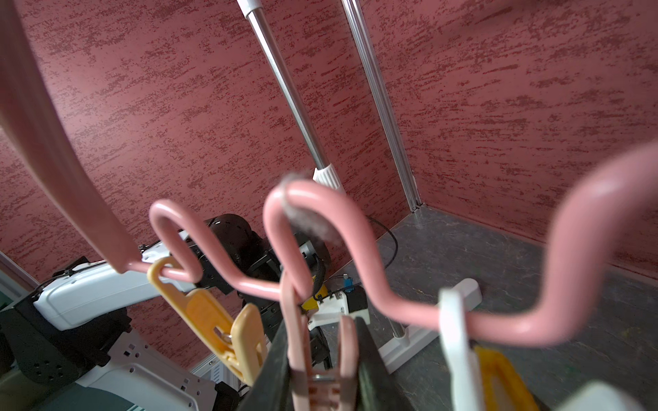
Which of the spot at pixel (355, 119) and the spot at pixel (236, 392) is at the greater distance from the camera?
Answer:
The spot at pixel (355, 119)
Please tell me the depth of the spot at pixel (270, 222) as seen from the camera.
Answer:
2.8 in
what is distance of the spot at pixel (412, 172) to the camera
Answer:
33.7 in
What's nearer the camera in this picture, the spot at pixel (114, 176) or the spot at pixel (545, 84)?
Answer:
The spot at pixel (545, 84)
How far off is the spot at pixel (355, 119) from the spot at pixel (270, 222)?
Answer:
29.3 in
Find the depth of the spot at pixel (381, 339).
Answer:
20.7 in
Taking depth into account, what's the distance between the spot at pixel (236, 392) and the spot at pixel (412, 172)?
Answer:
31.1 in
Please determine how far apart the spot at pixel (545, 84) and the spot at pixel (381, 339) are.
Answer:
22.1 in
